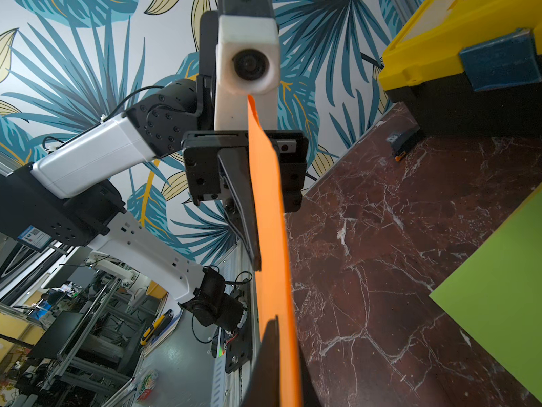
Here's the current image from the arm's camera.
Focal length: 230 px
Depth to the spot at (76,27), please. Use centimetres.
Somewhere near 52.8 centimetres.
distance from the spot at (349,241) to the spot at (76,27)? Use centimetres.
I'd say 74.7 centimetres.
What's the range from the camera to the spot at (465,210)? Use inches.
It's roughly 12.3 inches from the lens.
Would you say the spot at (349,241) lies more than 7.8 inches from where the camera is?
Yes
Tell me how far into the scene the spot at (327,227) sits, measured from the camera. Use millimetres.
I'd say 514 millimetres.
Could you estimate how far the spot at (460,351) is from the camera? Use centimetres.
Its depth is about 23.6 centimetres.
